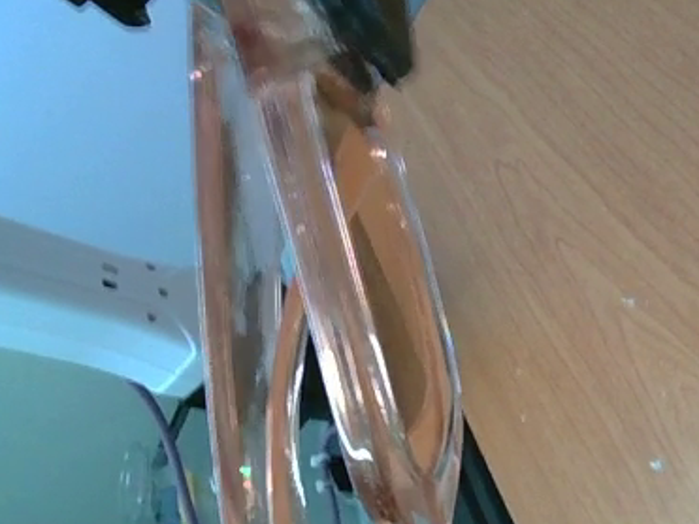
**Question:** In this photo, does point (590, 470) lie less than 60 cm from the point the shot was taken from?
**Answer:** yes

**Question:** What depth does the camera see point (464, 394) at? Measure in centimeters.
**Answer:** 45.3 cm

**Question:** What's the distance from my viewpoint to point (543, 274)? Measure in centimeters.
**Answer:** 41.3 cm

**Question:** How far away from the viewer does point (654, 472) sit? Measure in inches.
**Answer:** 12.5 in

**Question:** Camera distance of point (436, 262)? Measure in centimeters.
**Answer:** 51.1 cm

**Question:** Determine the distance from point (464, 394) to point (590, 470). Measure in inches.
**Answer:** 4.5 in

